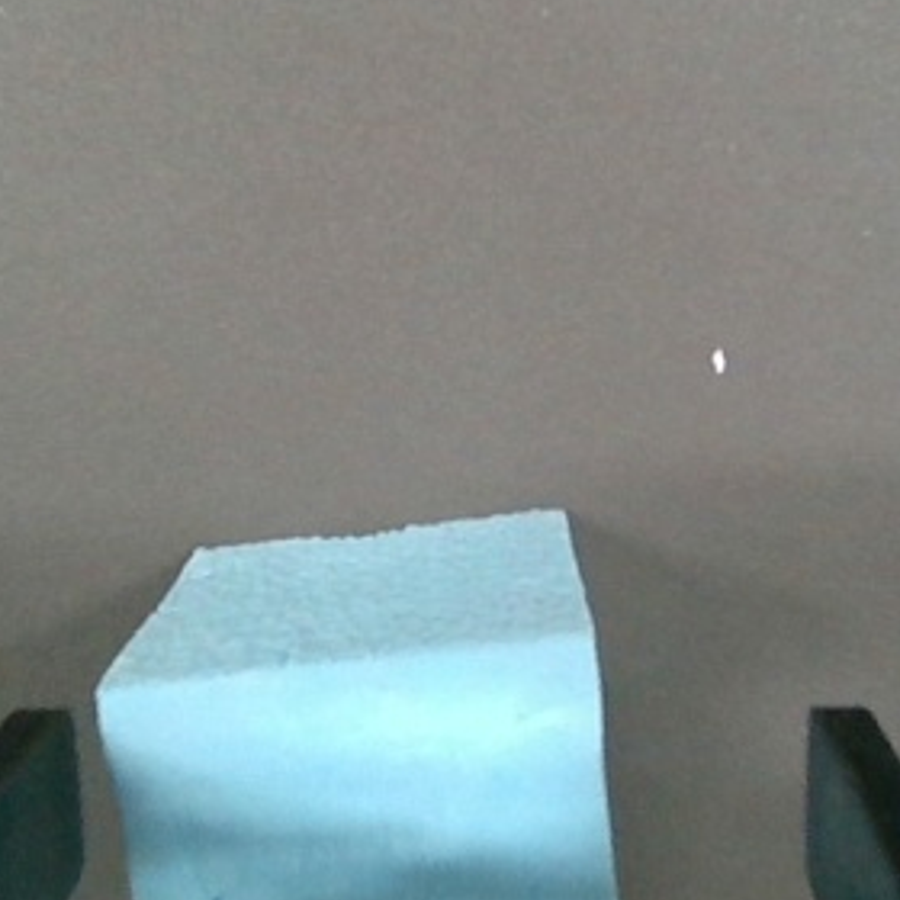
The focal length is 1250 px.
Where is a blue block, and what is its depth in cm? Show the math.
Pixel: (345, 724)
Endpoints: (131, 847), (603, 793)
Span in pixels = √((603 - 131)² + (847 - 793)²) = 475 px
Real span ≈ 5.4 cm
Depth = focal length · real span / span in pixels = 1250 · 5.4 / 475 = 14.2 cm
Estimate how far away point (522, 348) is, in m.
0.203
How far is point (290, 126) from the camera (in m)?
0.197
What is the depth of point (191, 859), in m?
0.141
